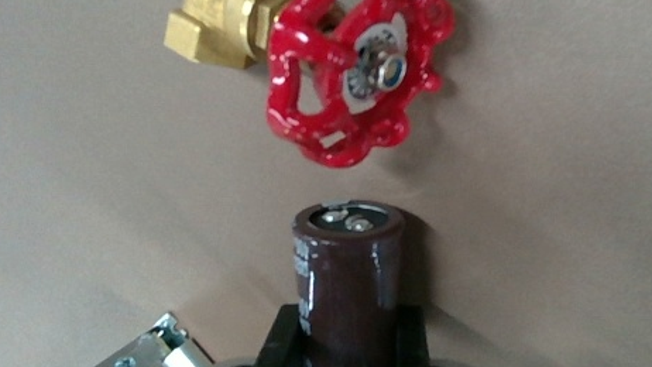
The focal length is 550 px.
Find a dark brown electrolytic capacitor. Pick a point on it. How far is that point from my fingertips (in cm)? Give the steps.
Where the fingertips would meet: at (349, 356), depth ≈ 16.4 cm
Dark brown electrolytic capacitor: at (346, 242), depth ≈ 13.4 cm
Forward = object depth − fingertip depth = 13.4 − 16.4 = -3.0 cm
Right of the fingertips ≈ 0.1 cm
Down from the fingertips ≈ -4.0 cm
Distance = √(forward² + right² + down²) = √((-3.0)² + 0.1² + (-4.0)²) = 5.0 cm
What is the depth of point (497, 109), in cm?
14.0
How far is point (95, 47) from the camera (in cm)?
18.6
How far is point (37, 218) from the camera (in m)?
0.22
